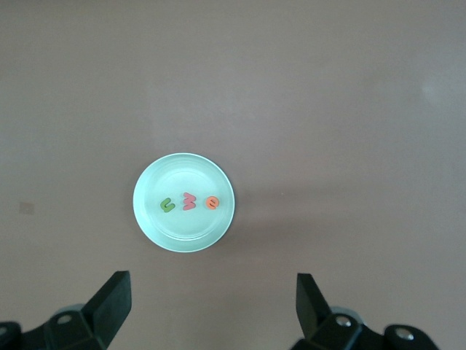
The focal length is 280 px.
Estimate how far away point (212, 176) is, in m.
0.56
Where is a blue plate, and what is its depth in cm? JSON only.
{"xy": [183, 197], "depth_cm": 57.0}
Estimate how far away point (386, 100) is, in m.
0.56
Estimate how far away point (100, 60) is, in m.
0.55
